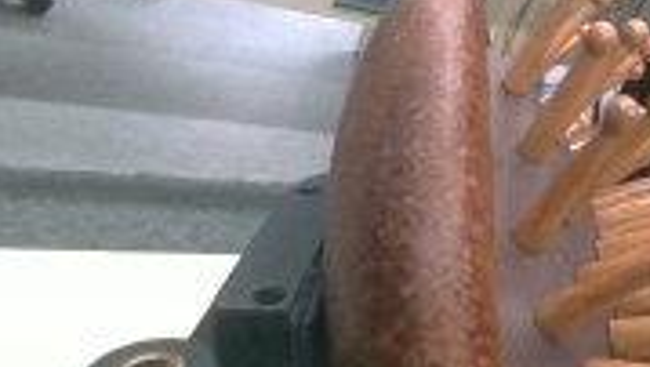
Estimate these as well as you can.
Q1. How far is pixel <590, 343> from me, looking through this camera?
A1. That's 8.8 cm.

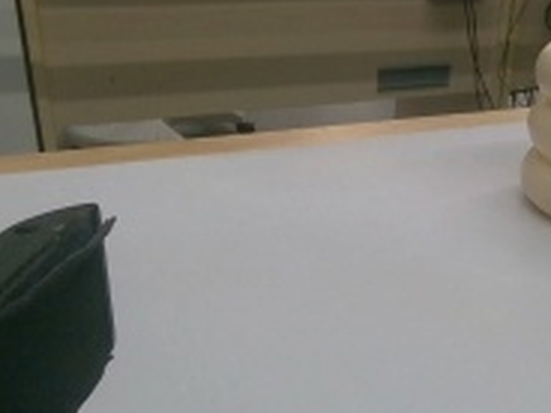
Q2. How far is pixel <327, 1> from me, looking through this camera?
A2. That's 151.1 cm.

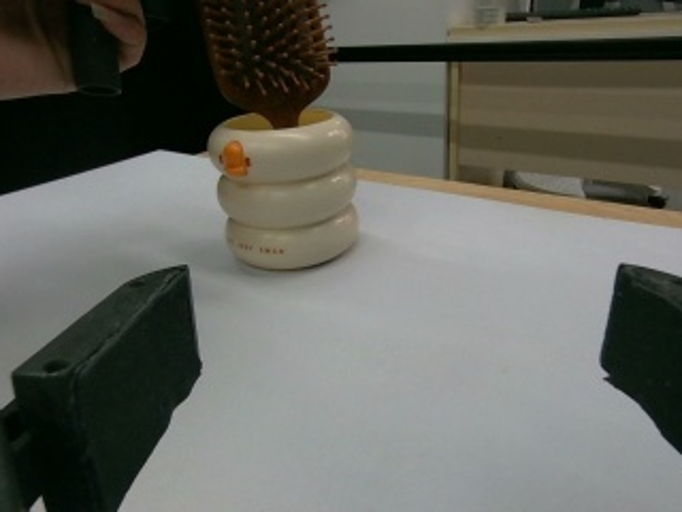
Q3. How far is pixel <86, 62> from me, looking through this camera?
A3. That's 26.9 cm.

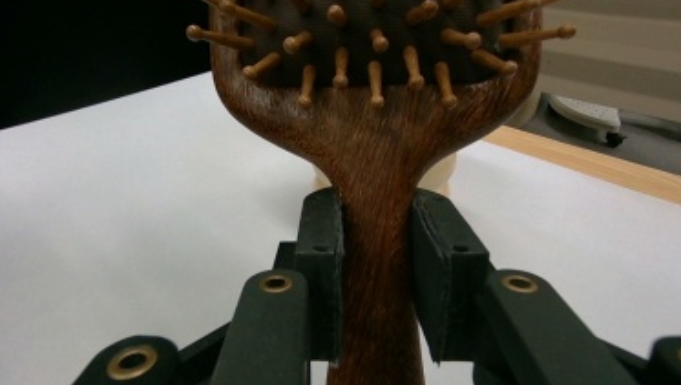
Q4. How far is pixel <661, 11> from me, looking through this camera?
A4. That's 104.6 cm.

